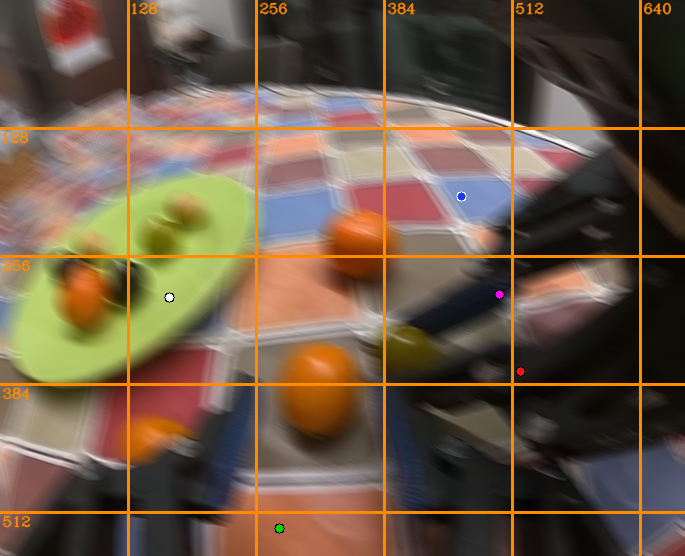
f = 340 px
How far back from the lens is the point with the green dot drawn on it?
4.0 inches
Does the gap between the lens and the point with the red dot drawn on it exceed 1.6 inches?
yes
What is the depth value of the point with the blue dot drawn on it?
10.0 inches
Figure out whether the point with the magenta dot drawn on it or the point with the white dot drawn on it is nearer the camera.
the point with the magenta dot drawn on it
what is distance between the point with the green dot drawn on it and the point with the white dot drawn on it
5.8 inches
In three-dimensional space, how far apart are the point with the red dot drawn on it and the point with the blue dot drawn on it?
7.7 inches
